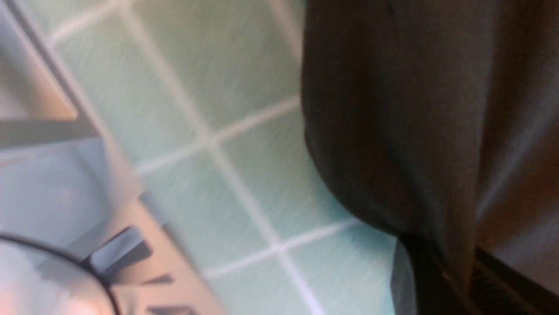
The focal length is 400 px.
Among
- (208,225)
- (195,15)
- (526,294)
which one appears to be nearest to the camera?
(526,294)

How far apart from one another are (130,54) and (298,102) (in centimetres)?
5.3

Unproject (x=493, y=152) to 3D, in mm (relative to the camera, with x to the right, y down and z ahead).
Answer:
(62, -4, 120)

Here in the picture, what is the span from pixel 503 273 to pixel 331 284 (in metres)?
0.074

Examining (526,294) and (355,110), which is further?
(355,110)

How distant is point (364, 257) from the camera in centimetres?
13.8

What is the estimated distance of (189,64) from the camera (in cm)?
11.9

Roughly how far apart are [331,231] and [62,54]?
102mm

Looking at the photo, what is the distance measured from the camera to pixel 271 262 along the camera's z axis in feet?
0.473

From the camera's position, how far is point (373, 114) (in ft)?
0.388

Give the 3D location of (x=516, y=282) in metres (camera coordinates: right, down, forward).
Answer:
(0.044, 0.023, 0.076)

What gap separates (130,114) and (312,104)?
59 millimetres

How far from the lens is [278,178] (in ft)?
0.428

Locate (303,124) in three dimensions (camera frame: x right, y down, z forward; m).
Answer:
(0.005, -0.012, 0.123)

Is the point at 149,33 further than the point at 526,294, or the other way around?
the point at 149,33

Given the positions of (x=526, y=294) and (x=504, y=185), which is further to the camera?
(x=504, y=185)

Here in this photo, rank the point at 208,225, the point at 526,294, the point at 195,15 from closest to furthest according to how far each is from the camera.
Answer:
1. the point at 526,294
2. the point at 195,15
3. the point at 208,225

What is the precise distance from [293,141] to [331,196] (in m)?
0.023

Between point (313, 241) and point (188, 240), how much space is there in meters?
0.046

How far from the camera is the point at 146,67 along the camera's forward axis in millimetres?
121

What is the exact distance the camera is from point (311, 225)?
0.136 meters

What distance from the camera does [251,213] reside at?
13.7 centimetres

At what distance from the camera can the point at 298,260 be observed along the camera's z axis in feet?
0.468
